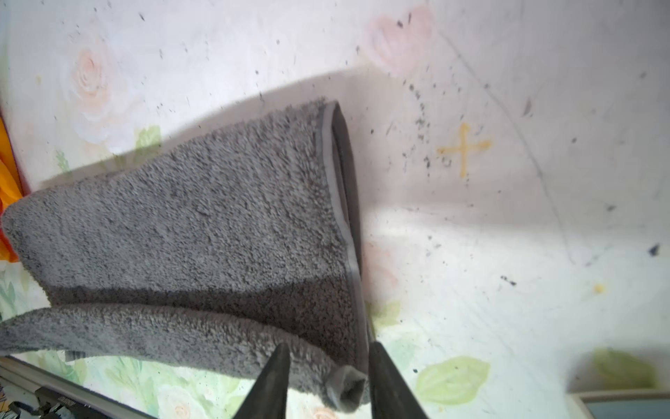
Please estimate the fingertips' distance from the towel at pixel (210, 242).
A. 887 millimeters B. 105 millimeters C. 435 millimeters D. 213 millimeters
B
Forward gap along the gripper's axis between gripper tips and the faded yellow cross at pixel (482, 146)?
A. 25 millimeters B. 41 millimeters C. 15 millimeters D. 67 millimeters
D
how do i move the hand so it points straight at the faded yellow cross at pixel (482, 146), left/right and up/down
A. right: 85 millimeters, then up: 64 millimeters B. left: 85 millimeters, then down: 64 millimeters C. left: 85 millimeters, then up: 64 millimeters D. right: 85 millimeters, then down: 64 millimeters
A
